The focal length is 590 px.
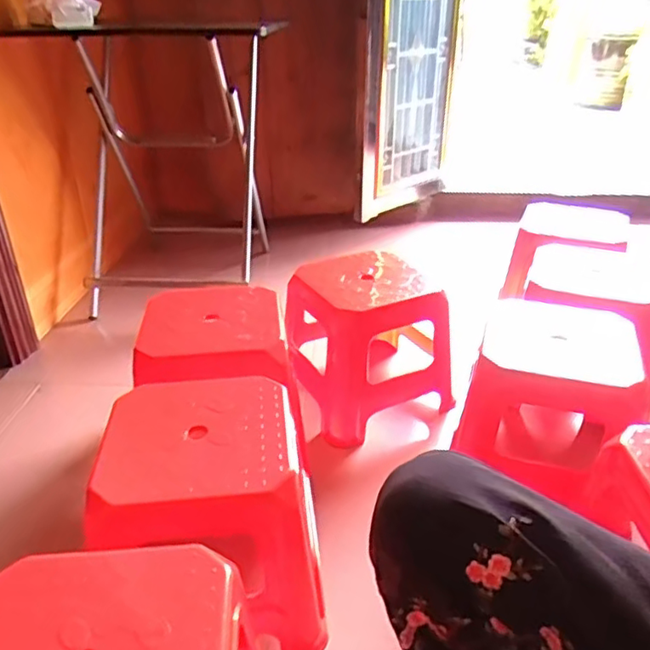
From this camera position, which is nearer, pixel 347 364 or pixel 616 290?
pixel 347 364

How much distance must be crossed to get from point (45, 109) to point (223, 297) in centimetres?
86.1

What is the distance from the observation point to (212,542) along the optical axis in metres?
0.691

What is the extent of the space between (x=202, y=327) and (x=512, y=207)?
165.2 centimetres

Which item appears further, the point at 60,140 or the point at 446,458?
the point at 60,140

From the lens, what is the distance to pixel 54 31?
1.401 metres

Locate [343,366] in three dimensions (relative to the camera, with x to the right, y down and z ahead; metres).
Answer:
(0.038, 0.085, 1.226)

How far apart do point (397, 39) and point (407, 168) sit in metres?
0.446

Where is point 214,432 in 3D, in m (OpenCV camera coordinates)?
(-0.143, 0.140, 0.773)

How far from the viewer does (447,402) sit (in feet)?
4.135

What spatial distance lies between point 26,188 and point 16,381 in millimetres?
522

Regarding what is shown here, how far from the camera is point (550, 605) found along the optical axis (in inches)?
14.50

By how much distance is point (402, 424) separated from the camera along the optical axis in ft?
4.015

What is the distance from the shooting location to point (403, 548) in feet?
1.348

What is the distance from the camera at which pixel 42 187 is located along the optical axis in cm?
160.4

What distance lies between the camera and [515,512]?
394 mm

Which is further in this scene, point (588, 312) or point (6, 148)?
point (6, 148)

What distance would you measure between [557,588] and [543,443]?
82.9 centimetres

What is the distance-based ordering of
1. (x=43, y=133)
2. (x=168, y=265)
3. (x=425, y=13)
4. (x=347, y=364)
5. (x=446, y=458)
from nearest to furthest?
(x=446, y=458)
(x=347, y=364)
(x=43, y=133)
(x=168, y=265)
(x=425, y=13)

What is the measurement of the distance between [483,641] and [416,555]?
65 millimetres

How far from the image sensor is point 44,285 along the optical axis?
5.244 ft

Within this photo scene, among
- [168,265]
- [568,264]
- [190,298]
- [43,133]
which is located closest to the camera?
[190,298]

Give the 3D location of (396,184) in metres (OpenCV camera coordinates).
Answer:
(0.267, -0.528, 2.231)
